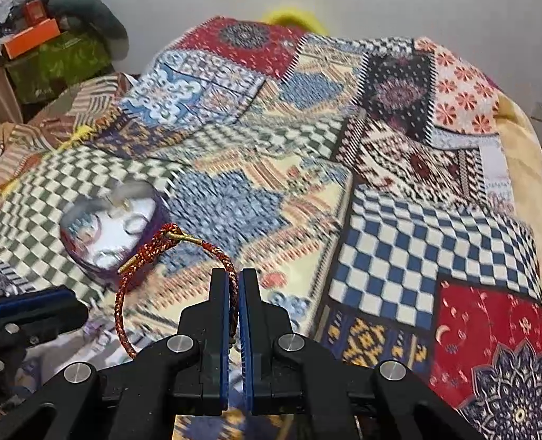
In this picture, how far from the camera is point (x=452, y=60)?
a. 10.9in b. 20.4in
b

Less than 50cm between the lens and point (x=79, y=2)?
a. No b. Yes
a

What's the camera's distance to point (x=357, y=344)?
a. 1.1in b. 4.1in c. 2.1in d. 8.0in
d

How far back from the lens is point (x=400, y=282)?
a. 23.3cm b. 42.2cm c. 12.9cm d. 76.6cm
a

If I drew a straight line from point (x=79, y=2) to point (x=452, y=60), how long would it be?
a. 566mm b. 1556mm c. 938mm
b

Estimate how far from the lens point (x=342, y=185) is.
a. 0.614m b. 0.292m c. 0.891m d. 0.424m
b

